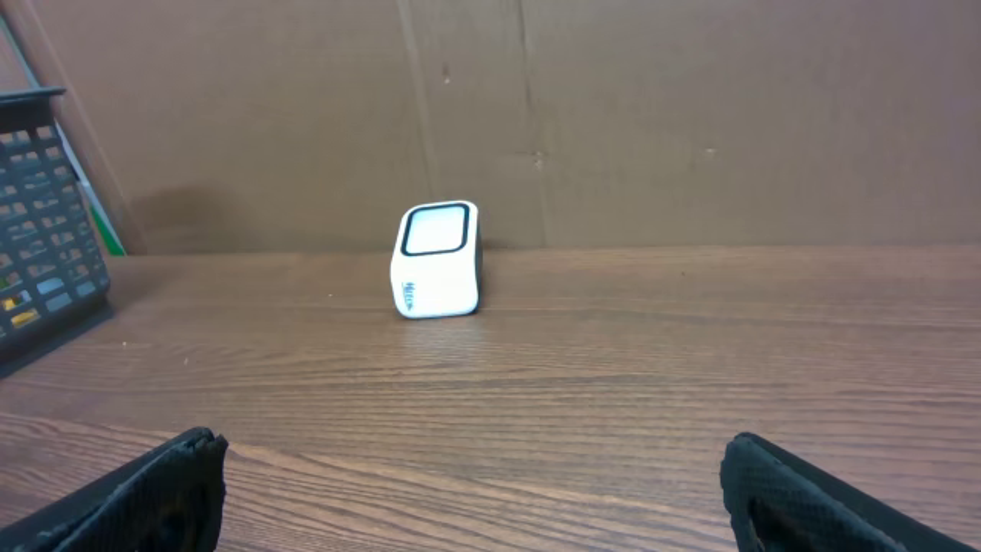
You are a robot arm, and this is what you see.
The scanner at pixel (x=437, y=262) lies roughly 41.8cm from the fingertips.
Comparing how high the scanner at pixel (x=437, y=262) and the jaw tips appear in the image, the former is higher.
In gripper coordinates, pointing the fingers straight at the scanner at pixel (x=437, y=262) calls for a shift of 5.2cm to the left and 12.9cm down.
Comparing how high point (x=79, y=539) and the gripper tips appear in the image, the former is lower.
